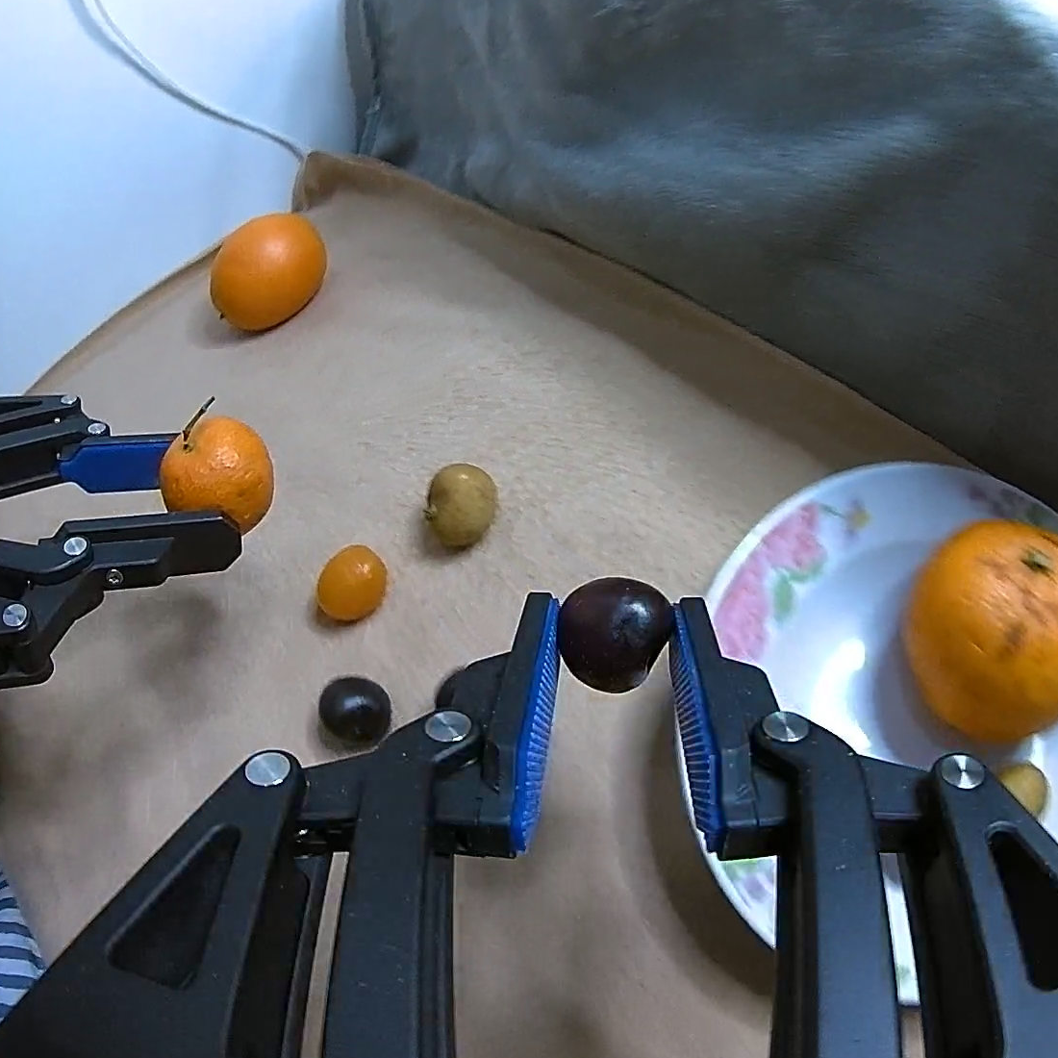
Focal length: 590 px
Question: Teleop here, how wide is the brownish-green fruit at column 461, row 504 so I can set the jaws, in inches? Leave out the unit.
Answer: 1.0

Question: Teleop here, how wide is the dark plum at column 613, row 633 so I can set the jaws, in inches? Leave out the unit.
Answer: 0.8

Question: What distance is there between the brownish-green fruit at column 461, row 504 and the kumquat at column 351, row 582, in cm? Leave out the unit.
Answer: 4.8

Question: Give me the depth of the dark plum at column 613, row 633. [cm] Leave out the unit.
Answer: 10.8

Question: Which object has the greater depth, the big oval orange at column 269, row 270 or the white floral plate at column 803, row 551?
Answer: big oval orange

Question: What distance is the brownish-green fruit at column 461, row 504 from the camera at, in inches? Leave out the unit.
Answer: 7.9

